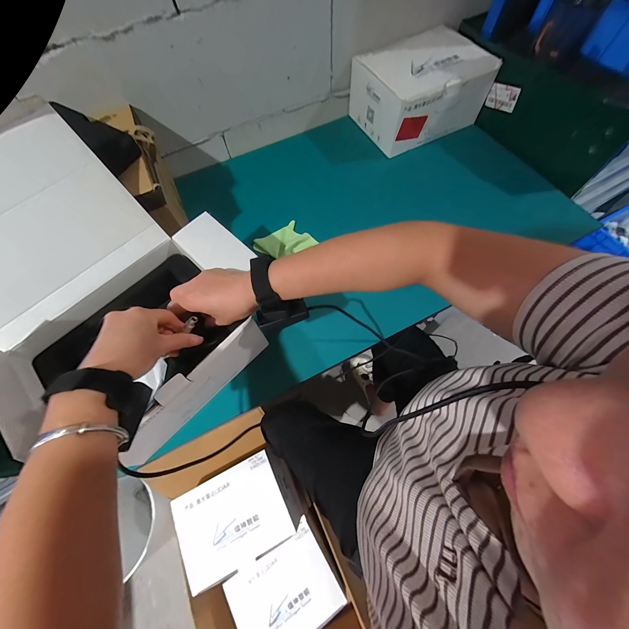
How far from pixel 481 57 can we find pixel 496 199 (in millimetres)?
294

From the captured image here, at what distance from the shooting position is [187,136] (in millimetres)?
612

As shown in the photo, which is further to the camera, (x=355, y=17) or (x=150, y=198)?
(x=355, y=17)

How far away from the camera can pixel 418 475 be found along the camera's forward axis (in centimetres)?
25.1

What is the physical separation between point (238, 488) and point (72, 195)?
71.1 centimetres

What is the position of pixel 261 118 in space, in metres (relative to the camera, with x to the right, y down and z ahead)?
(-0.131, -0.485, 0.656)

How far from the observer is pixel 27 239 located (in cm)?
35.1

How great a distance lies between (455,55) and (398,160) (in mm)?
233

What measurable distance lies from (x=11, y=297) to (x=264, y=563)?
0.839m

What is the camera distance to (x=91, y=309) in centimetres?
40.4

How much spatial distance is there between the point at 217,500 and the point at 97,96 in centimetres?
90.6

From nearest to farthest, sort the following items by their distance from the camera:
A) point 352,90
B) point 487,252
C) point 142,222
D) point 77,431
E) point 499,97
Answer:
point 77,431 < point 487,252 < point 142,222 < point 499,97 < point 352,90

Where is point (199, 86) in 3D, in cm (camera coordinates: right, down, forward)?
(-23.8, -47.2, 54.9)

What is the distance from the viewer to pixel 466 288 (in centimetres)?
26.1

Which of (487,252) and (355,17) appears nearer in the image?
(487,252)

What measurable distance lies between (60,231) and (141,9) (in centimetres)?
39.1

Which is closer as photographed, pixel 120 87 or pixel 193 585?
pixel 120 87

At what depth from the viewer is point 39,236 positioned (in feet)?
1.171

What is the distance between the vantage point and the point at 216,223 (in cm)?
43.3

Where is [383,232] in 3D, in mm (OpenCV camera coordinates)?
(79, -93, 302)

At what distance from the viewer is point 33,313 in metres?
0.360

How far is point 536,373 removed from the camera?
231mm

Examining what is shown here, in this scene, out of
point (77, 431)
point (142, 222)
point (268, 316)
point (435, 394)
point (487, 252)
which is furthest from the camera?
point (142, 222)
